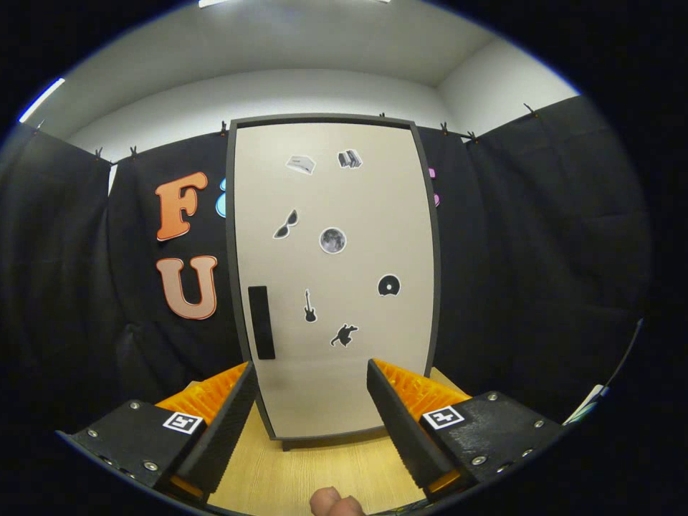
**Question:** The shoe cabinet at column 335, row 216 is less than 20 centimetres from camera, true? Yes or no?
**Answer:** No

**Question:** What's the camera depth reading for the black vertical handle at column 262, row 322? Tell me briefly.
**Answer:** Roughly 37.5 centimetres.

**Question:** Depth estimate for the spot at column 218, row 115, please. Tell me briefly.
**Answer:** Close to 101.1 centimetres.

